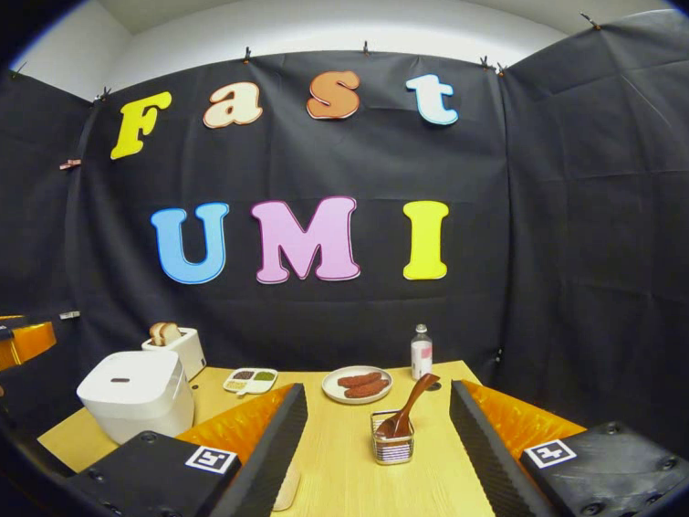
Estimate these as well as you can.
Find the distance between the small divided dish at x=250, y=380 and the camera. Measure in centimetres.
About 79.9 cm
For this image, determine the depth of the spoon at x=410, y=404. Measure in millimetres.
About 458 mm
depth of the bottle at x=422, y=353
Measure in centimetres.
About 74.1 cm
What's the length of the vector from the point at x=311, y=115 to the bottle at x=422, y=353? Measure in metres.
About 0.966 m
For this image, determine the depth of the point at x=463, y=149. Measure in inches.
About 37.0 in
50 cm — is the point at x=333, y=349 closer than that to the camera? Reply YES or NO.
NO
